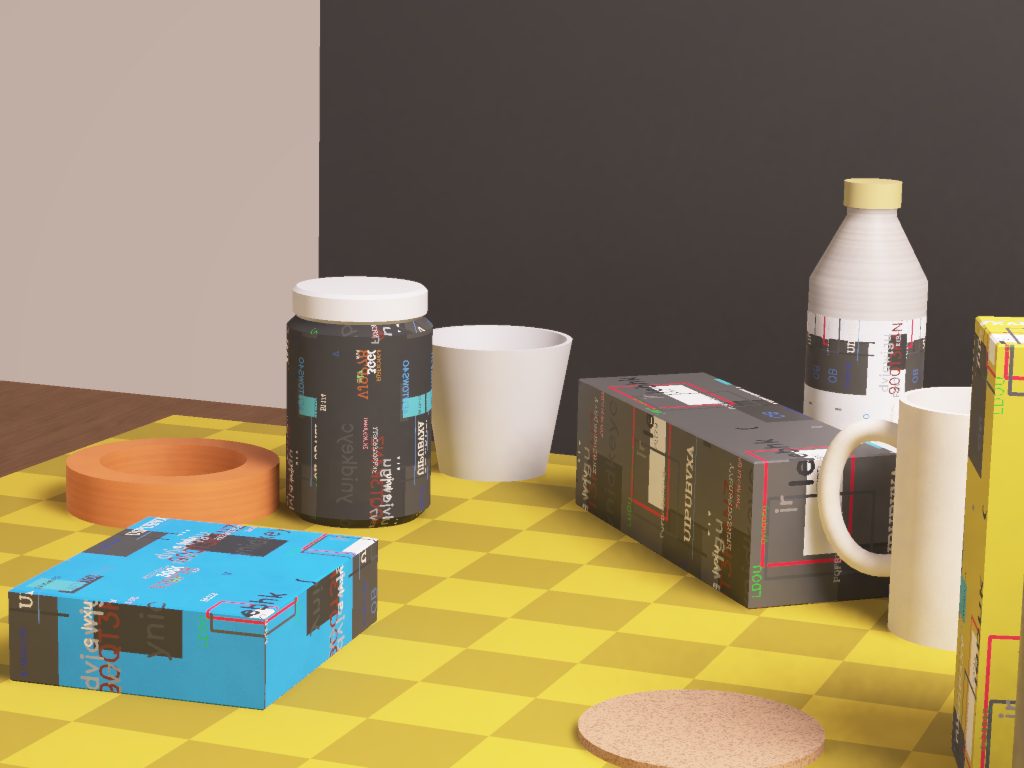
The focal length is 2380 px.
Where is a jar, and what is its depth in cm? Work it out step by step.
Position in the image: (358, 402)
Edge pixels: (286, 403), (431, 403)
Size in the image = 431 - 286 = 145 px
True size ~ 7.3 cm
Depth = focal length * true size / size in the image = 2380 * 7.3 / 145 = 119.8 cm
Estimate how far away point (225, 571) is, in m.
0.974
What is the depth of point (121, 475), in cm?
120.0
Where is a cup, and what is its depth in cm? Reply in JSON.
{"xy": [496, 399], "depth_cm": 129.2}
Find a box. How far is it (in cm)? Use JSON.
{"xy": [194, 612], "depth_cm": 91.9}
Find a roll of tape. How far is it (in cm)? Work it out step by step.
Position in the image: (172, 496)
Edge pixels: (66, 486), (279, 478)
Size in the image = sqrt((279 - 66)**2 + (486 - 478)**2) = 213 px
True size ~ 10.8 cm
Depth = focal length * true size / size in the image = 2380 * 10.8 / 213 = 120.7 cm
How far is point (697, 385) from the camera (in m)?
1.235
